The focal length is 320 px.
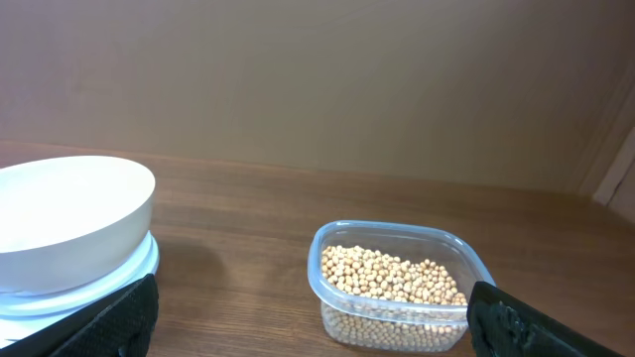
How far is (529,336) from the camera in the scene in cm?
6.9

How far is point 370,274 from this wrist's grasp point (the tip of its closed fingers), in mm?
208

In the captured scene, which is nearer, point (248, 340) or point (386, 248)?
point (248, 340)

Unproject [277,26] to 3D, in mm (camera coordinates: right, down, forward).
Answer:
(-61, -250, 528)

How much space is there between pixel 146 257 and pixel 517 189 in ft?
2.154

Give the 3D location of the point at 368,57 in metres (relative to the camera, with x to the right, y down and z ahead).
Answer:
(0.092, -0.206, 0.545)

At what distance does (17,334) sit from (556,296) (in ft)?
1.738

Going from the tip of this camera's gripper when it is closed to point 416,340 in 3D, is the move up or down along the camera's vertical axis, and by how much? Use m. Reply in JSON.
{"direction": "down", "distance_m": 0.100}

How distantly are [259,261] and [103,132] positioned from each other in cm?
45.9

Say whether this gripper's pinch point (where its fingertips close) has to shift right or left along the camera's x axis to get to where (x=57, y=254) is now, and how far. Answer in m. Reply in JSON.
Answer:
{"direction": "left", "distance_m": 0.188}

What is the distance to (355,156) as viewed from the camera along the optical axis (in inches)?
24.63

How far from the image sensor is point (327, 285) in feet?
0.834

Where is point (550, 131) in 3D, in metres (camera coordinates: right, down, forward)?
(0.438, -0.087, 0.591)

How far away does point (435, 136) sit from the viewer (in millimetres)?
603

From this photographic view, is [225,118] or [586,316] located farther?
[225,118]

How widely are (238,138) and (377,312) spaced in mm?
459

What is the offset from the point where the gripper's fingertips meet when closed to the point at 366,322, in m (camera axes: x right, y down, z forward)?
(0.043, 0.083, 0.166)

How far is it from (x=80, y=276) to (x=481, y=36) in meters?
0.621

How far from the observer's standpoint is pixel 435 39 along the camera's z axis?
52.9cm

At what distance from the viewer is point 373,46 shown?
1.759 feet

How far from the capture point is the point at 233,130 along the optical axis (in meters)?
0.611

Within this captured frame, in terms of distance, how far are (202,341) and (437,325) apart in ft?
0.648

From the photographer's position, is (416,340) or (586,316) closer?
(416,340)

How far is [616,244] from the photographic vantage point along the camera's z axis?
1.597ft

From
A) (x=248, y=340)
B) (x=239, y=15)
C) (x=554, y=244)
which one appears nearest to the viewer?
(x=248, y=340)

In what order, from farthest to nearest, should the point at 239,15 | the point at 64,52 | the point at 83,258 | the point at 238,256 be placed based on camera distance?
1. the point at 64,52
2. the point at 239,15
3. the point at 238,256
4. the point at 83,258

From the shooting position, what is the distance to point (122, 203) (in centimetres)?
35.9
